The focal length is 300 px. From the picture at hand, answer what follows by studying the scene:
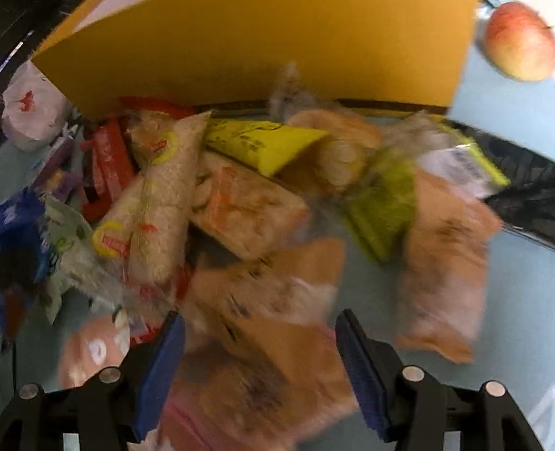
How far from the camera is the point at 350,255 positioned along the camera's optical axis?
0.173 m

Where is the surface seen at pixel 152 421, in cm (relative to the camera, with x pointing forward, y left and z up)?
(6.5, 3.5, -5.5)

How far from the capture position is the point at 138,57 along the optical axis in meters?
0.171

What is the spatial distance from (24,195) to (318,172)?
190 mm

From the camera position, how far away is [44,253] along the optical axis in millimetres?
154

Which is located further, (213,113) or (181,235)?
(213,113)

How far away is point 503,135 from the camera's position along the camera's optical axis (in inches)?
7.00

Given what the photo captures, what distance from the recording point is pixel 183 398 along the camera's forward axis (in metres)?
0.157

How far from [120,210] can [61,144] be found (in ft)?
0.546

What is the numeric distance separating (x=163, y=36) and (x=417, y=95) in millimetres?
172

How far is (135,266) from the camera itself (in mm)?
149

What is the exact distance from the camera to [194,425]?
0.419 feet

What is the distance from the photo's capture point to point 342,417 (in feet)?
0.451

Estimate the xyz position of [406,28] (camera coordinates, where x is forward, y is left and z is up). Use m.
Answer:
(0.128, -0.073, 0.110)

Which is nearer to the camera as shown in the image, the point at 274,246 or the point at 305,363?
the point at 305,363

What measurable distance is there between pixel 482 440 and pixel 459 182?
140 mm

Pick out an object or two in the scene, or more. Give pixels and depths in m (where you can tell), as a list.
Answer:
- red-yellow apple (521, 42)
- black tablet (553, 209)
- tan cracker bag (266, 360)
- yellow-green pouch (261, 144): 0.136 m

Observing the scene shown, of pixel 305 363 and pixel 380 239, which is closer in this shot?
pixel 305 363
